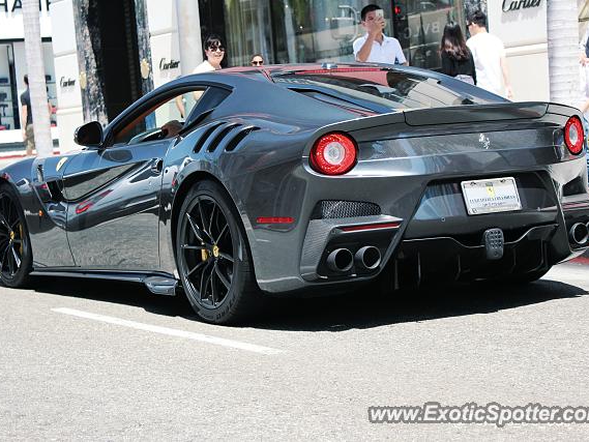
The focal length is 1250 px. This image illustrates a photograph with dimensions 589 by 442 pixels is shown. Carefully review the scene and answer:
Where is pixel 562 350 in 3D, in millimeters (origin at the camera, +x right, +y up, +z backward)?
(1167, -563, -5428)

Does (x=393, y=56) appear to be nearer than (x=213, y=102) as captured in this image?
No

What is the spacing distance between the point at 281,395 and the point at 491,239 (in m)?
1.63

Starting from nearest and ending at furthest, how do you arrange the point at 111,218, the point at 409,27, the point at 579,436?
the point at 579,436 → the point at 111,218 → the point at 409,27

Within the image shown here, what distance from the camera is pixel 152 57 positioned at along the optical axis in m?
22.1

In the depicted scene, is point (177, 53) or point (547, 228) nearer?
point (547, 228)

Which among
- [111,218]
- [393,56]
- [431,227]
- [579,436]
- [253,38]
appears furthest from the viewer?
[253,38]

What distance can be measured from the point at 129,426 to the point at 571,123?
3034 millimetres

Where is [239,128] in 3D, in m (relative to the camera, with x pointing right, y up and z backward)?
(-0.28, 0.47, -6.37)

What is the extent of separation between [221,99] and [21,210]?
223 centimetres

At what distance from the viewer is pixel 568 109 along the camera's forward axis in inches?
253

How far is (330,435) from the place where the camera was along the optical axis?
13.9ft

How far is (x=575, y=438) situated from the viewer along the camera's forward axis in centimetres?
402

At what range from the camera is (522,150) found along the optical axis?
612 centimetres

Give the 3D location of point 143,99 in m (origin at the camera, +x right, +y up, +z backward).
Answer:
(-0.92, 0.74, -7.61)

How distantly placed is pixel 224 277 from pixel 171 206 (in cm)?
58

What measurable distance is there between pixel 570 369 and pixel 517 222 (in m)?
1.20

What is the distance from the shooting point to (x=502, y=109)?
6.15m

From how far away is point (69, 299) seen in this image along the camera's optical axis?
26.7 ft

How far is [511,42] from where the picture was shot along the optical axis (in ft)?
48.8

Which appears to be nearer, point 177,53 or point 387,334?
point 387,334

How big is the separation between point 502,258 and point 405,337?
0.72 m

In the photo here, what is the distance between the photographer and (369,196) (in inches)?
228
